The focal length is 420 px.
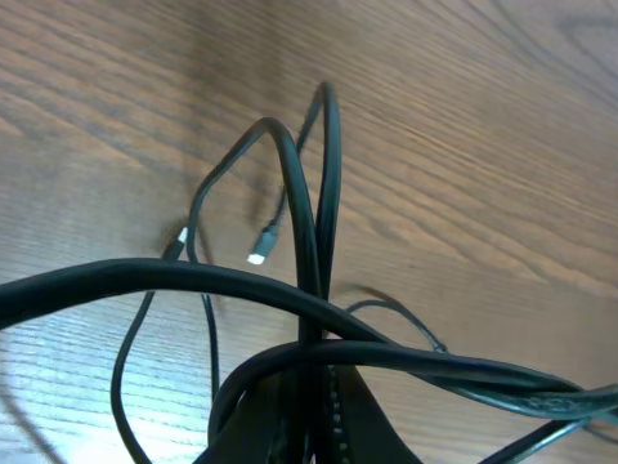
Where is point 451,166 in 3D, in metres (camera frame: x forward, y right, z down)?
(0.358, 0.121, -0.056)

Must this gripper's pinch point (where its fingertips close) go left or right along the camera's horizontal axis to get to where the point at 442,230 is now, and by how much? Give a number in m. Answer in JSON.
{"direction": "right", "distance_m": 0.115}

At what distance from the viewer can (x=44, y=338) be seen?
0.834 feet

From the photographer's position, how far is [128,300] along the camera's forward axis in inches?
10.62

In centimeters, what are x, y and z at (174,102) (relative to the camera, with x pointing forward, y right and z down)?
(27.5, -8.9, -8.5)

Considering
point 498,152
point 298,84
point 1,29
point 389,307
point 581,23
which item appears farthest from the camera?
point 581,23

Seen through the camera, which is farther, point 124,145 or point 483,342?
point 483,342

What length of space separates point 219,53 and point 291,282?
0.168m

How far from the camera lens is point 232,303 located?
295mm

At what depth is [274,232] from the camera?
303 millimetres

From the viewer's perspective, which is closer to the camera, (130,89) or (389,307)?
(130,89)

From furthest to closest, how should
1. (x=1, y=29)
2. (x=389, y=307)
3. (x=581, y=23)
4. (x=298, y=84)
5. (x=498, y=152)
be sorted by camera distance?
(x=581, y=23)
(x=498, y=152)
(x=389, y=307)
(x=298, y=84)
(x=1, y=29)

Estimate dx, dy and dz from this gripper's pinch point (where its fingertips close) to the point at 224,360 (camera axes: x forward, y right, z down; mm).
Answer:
(199, -58, 57)

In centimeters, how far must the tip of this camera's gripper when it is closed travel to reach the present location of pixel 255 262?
20.8

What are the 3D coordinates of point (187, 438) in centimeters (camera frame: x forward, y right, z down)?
(28.8, -8.5, 14.4)

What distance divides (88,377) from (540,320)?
1.281 feet

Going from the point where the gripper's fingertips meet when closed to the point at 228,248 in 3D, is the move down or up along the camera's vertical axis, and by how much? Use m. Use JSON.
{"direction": "up", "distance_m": 0.023}

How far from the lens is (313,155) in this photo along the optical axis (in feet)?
1.022

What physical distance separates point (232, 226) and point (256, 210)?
2.1 centimetres

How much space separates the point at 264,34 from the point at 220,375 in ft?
0.797

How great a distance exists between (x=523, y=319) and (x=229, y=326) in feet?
0.914

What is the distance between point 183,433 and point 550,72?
1.449 feet

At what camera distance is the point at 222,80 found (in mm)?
285

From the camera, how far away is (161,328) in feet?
0.913

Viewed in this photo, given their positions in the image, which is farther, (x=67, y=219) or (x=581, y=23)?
(x=581, y=23)

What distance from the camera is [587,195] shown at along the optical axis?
1.378ft

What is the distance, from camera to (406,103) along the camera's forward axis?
0.338 m
